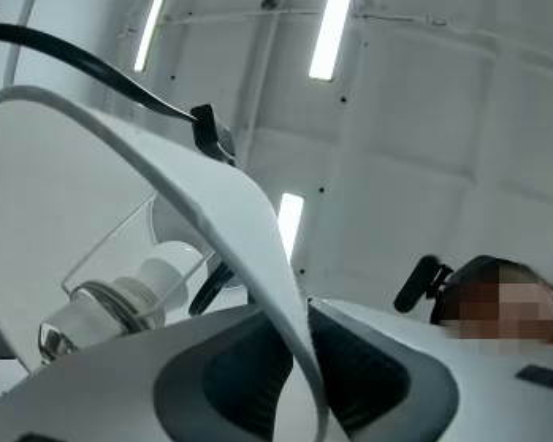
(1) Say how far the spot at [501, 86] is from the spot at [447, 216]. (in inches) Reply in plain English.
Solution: The distance from the spot at [501, 86] to the spot at [447, 216] is 63.1 in.
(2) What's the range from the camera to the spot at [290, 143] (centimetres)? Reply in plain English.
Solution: The camera is separated from the spot at [290, 143] by 272.9 cm.
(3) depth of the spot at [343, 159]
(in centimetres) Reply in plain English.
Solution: Measured from the camera, the spot at [343, 159] is 255.6 cm away.
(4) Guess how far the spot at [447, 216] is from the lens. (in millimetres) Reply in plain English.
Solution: The distance between the lens and the spot at [447, 216] is 2285 mm.
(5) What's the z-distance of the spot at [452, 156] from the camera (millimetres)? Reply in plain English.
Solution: The spot at [452, 156] appears at a camera distance of 2115 mm.
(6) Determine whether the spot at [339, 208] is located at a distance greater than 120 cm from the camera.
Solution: yes
